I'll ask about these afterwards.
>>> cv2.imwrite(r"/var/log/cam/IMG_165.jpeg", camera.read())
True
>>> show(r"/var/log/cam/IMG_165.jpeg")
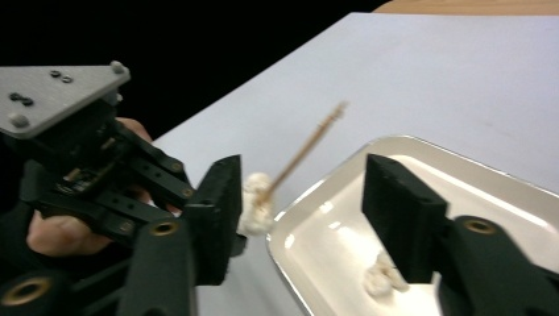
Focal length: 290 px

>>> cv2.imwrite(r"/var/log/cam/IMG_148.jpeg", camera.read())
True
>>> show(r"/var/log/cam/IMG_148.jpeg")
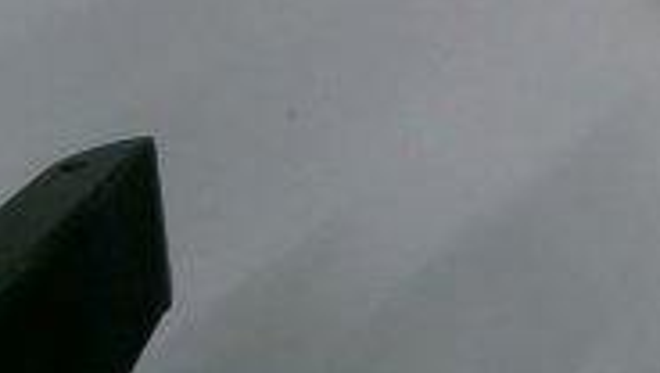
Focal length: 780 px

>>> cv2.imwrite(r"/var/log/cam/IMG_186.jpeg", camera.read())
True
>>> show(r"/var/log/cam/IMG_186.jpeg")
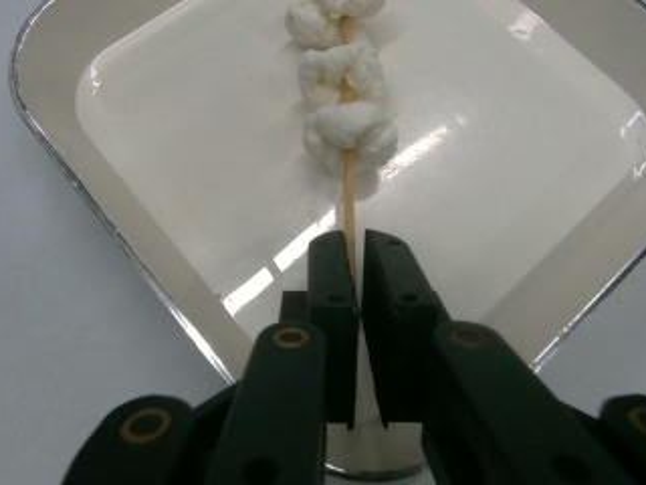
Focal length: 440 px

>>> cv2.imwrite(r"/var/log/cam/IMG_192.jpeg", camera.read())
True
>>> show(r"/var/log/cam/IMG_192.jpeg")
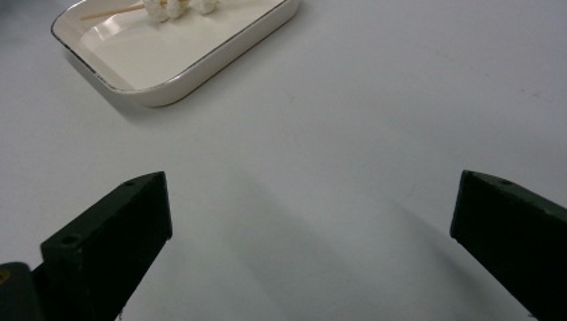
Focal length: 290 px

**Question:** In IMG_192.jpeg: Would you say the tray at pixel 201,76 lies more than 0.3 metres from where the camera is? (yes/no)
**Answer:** no

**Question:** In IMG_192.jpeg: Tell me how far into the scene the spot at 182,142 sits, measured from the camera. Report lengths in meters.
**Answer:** 0.15

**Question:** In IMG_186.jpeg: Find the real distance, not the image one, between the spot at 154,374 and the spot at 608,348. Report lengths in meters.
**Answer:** 0.12

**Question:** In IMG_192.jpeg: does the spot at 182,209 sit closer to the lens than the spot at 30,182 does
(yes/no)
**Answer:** yes

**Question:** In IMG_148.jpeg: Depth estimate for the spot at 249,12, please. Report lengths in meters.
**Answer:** 0.15

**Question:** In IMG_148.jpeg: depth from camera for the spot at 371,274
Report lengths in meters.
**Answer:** 0.13

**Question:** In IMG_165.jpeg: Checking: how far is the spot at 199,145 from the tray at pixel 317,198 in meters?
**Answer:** 0.25

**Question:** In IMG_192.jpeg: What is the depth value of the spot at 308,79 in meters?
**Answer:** 0.17

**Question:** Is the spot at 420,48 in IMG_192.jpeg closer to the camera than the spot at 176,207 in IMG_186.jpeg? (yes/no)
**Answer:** no

